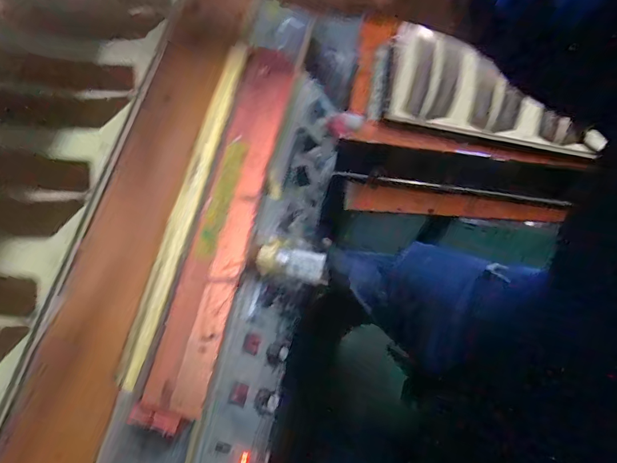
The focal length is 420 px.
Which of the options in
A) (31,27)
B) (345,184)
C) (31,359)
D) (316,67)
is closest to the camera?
(31,359)

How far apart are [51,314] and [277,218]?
298 mm

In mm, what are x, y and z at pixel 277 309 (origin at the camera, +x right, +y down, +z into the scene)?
(-42, 103, 557)

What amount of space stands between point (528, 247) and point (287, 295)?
773mm

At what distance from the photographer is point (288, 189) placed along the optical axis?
0.59 metres

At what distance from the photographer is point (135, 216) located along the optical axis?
401 millimetres

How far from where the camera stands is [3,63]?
1.453ft

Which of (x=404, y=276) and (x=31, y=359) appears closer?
(x=31, y=359)

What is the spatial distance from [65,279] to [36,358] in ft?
0.23

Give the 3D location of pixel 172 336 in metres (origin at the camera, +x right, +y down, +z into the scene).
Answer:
(-0.116, 0.090, 0.350)

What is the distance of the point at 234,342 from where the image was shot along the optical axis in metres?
0.49

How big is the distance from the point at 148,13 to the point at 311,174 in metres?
0.30

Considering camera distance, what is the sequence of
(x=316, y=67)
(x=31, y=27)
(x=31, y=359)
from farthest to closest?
1. (x=316, y=67)
2. (x=31, y=27)
3. (x=31, y=359)

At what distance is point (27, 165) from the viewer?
0.39 metres

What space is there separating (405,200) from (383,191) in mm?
59

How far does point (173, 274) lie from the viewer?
367 mm

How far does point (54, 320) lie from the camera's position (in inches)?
13.58

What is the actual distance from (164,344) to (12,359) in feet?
0.41

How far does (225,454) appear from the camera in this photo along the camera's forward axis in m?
0.47

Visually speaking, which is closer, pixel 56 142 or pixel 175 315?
pixel 175 315

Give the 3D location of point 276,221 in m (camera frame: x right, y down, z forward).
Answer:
(-0.044, -0.013, 0.563)

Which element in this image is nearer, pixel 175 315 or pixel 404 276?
pixel 175 315

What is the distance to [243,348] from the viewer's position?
50.3 cm
